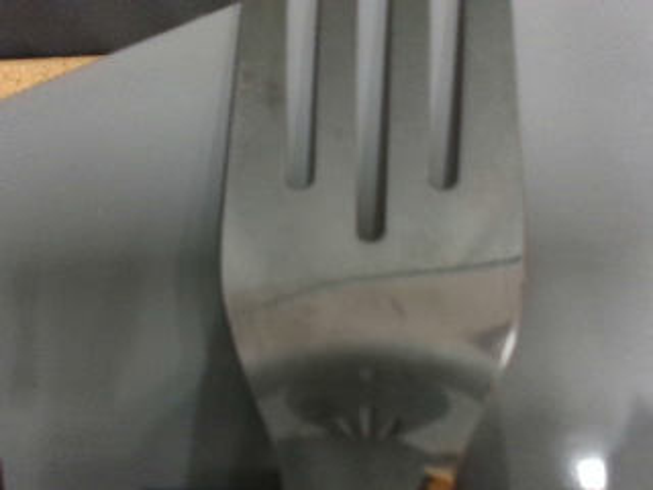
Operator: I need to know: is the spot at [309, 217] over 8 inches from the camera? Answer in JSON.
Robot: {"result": false}
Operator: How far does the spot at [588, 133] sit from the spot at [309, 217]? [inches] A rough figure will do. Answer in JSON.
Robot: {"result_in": 2}
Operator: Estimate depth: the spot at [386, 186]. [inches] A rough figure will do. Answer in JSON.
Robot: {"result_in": 3}
